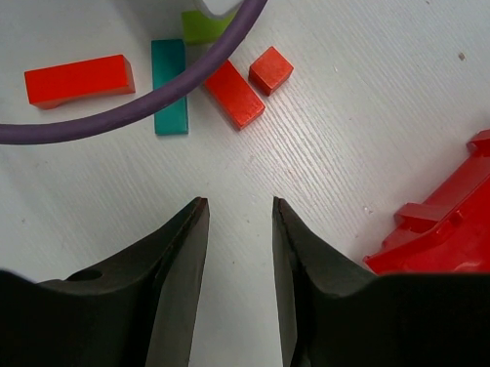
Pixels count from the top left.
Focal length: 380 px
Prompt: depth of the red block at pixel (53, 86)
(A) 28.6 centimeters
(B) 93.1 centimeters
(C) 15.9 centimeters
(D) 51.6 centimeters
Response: A

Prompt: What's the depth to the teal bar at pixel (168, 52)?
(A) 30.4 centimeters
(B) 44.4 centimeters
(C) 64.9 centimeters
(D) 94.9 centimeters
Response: A

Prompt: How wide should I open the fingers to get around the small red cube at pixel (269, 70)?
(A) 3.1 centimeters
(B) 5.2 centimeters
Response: A

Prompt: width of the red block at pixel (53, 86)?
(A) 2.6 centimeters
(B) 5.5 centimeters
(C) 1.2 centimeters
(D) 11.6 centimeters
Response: A

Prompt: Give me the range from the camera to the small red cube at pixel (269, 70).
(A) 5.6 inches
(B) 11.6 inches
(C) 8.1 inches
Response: B

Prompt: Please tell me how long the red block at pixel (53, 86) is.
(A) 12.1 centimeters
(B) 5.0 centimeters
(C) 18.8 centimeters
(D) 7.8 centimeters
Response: D

